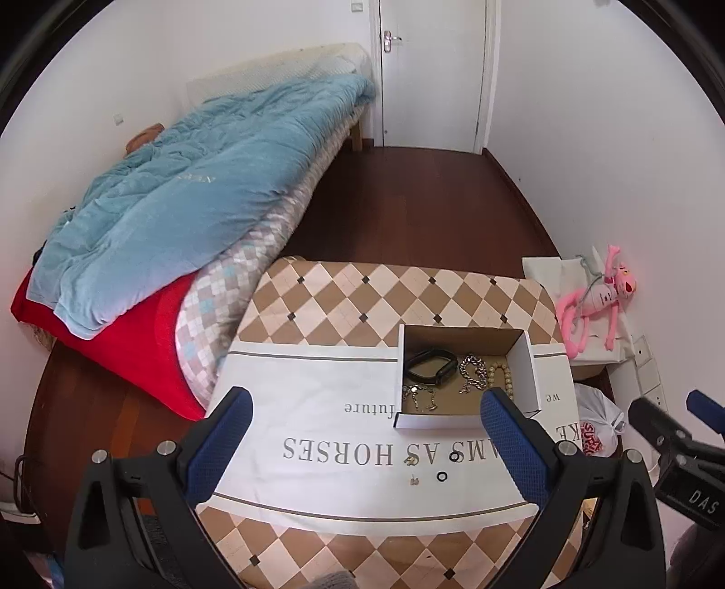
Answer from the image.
Would you say the open cardboard box at 528,376 or the point at 229,373 is farther from the camera? Tell me briefly.
Farther: the point at 229,373

Which one is less deep in the scene, the point at 207,183 or the point at 251,365? Tell me briefly.
The point at 251,365 is closer to the camera.

Which of these two is further from the camera: the blue duvet at 190,199, the point at 311,466? Tell me briefly.
The blue duvet at 190,199 lies farther out.

closer one? the point at 329,249 / the point at 323,146
Tell me briefly.
I'd say the point at 323,146.

So how far away from us is the point at 473,474 in this picture in m? Tell me briefly.
Roughly 0.292 metres from the viewpoint.

